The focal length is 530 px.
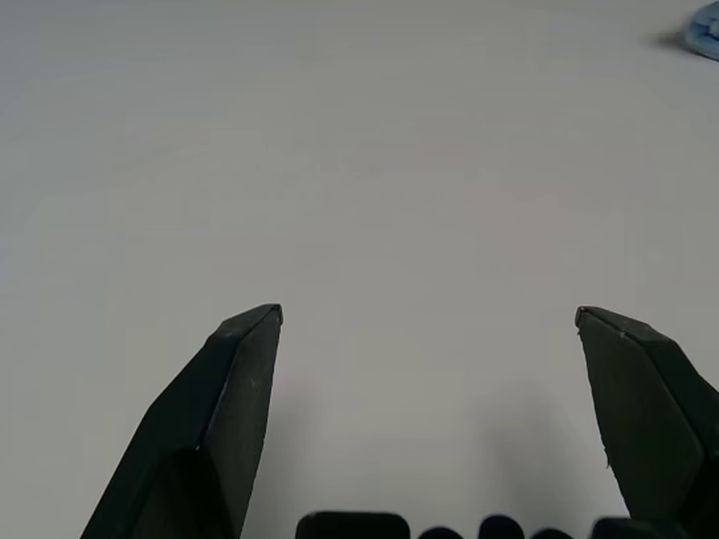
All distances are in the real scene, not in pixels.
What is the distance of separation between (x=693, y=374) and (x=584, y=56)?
14.62 inches

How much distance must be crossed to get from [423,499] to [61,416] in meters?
0.132

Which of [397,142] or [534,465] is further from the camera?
[397,142]

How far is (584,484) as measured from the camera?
16.7cm

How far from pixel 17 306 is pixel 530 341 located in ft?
0.716

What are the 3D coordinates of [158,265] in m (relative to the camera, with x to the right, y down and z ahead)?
(-0.093, -0.002, 0.246)

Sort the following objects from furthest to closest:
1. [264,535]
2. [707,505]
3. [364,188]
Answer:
[364,188] → [264,535] → [707,505]

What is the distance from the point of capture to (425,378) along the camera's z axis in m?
0.198

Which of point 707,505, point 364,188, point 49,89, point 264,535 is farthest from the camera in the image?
point 49,89

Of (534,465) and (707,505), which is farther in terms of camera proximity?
(534,465)

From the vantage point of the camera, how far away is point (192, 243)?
0.256 metres

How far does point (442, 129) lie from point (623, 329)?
0.240m

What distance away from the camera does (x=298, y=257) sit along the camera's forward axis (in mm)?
246

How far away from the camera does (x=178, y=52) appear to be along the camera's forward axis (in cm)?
42.4

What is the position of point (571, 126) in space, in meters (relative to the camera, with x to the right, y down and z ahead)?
(0.131, -0.089, 0.319)

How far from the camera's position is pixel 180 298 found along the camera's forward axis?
23.1 cm

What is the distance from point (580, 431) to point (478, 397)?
3.7 centimetres

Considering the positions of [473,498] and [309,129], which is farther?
[309,129]

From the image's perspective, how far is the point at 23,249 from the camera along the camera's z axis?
0.259 m

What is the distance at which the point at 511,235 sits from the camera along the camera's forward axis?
250mm

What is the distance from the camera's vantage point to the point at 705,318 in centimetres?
21.0

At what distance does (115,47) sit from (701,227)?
445mm

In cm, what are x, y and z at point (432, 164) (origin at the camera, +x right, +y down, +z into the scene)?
(4.1, -5.9, 29.5)
